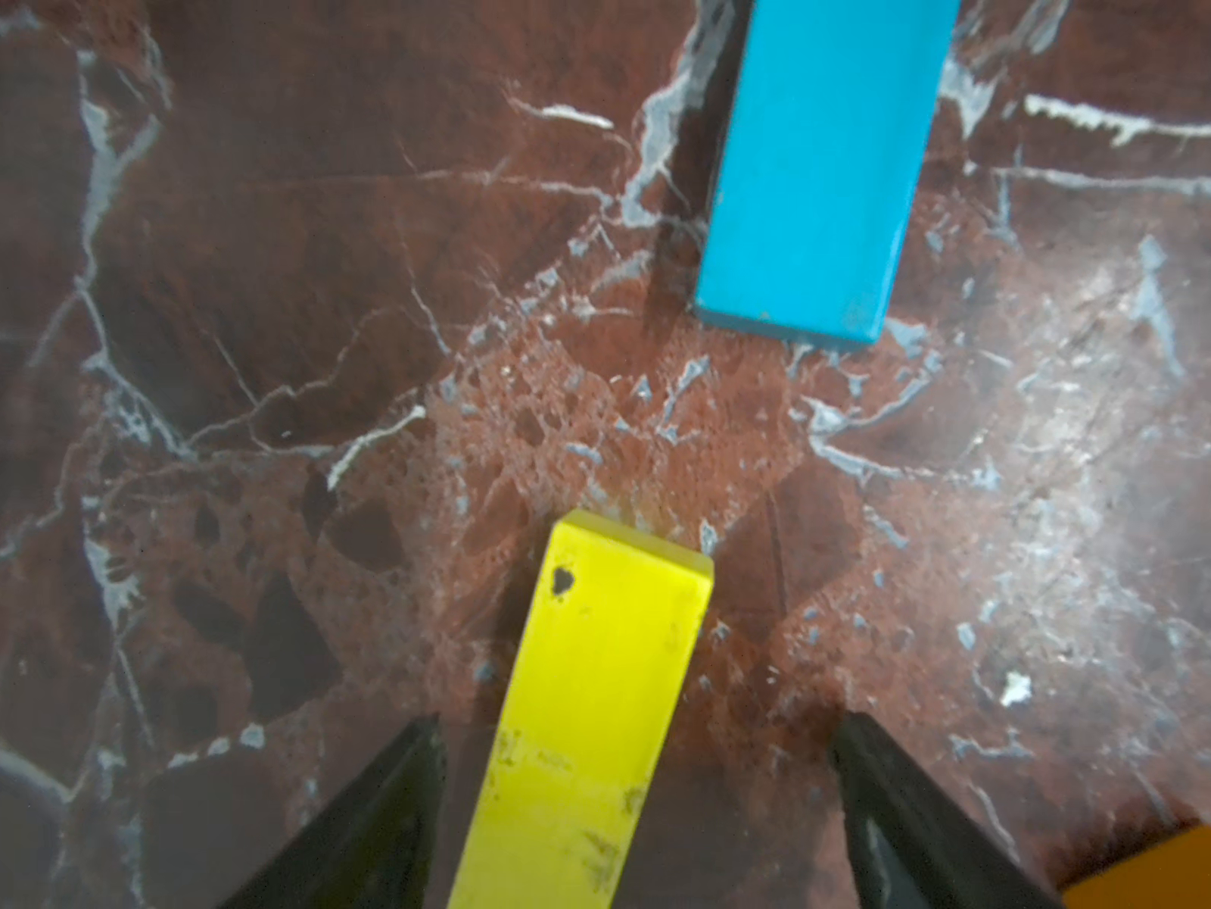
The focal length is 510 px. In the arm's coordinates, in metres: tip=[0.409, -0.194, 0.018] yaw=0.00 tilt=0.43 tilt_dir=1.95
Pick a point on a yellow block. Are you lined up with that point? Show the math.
Yellow block: pixel (584, 707)
Spot straight below the gripper: (640, 739)
Gap right in the image ≈ -0.009 m
Gap up in the image ≈ 0.008 m
Image right, in the arm's axes = (cos(yaw), sin(yaw)) = (cos(0.00), sin(0.00)) = (1.000, 0.000)
Image up, in the arm's axes = (-sin(yaw), cos(yaw)) = (0.000, 1.000)
Move = gap right · image right + gap up · image up = -0.009 · (1.000, 0.000) + 0.008 · (0.000, 1.000) = (-0.009, 0.008) m
Target = tip + move = (0.409, -0.194) + (-0.009, 0.008) = (0.400, -0.186) m
Length of the move = √((-0.009)² + 0.008²) = 0.012 m
Lined up (within 0.02 m)? 0.012 < 0.02, so yes
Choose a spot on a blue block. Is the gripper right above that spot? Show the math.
Blue block: pixel (822, 158)
Spot straight below the gripper: (640, 739)
Gap right in the image ≈ 0.029 m
Gap up in the image ≈ 0.092 m
Image right, in the arm's axes = (cos(yaw), sin(yaw)) = (cos(0.00), sin(0.00)) = (1.000, 0.000)
Image up, in the arm's axes = (-sin(yaw), cos(yaw)) = (0.000, 1.000)
Move = gap right · image right + gap up · image up = 0.029 · (1.000, 0.000) + 0.092 · (0.000, 1.000) = (0.029, 0.092) m
Target = tip + move = (0.409, -0.194) + (0.029, 0.092) = (0.438, -0.102) m
Length of the move = √(0.029² + 0.092²) = 0.096 m
Lined up (within 0.02 m)? 0.096 ≥ 0.02, so no
